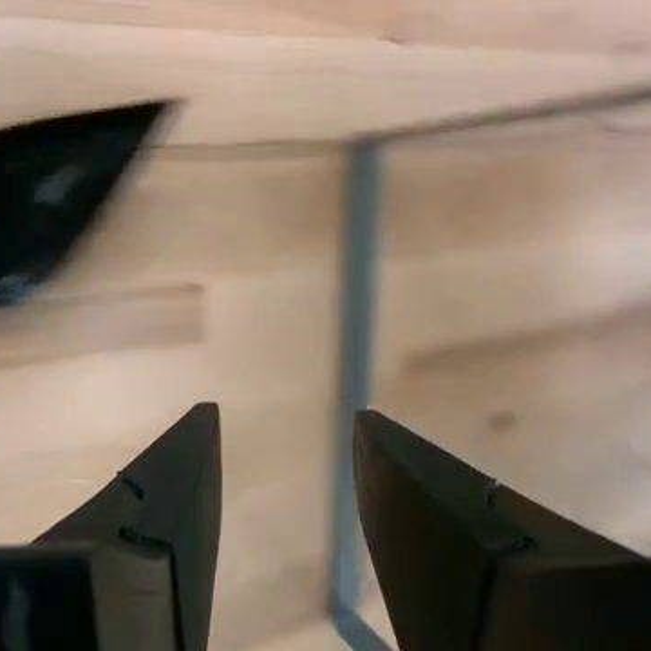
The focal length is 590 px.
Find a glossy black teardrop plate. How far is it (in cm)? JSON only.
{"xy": [2, 199], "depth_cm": 17.8}
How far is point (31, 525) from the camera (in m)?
0.211
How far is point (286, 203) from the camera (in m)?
0.227
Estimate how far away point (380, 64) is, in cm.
23.1
